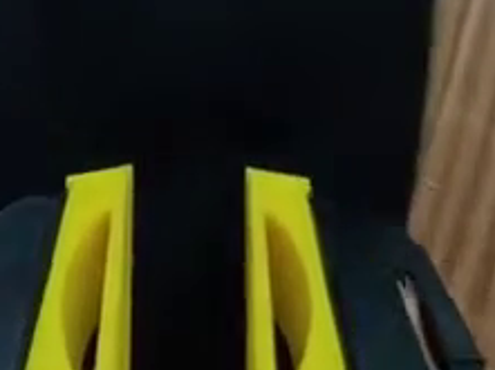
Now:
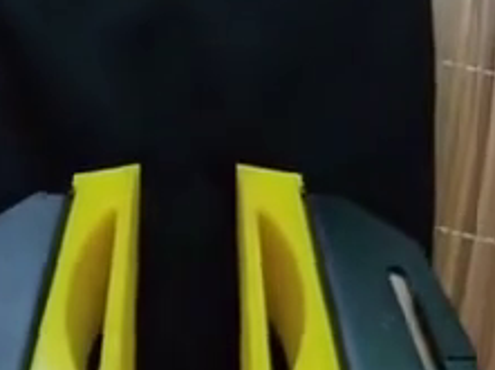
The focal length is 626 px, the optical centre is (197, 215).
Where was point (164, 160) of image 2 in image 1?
out of view
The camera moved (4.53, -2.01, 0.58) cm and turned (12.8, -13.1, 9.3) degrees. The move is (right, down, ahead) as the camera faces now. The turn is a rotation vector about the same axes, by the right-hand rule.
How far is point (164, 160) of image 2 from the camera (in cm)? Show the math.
In image 1: out of view, so can't triangulate
Depth ≈ 21.7 cm
